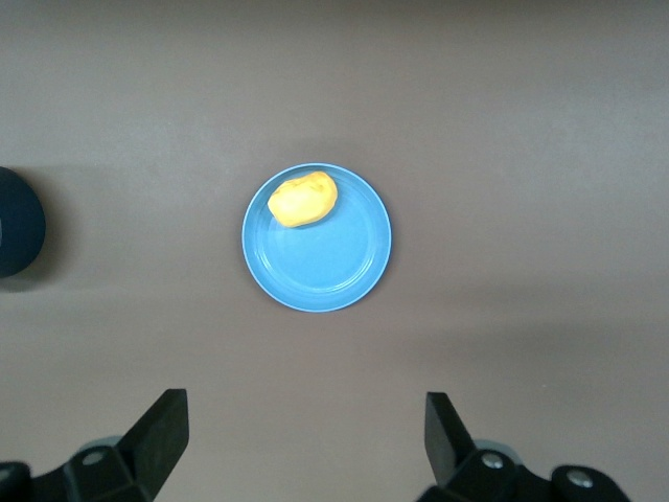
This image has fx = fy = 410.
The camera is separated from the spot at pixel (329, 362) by 58 cm.
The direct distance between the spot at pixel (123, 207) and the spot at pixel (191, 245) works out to 11 cm.
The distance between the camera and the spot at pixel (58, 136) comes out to 56 cm.
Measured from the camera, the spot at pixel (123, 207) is 57 cm away.
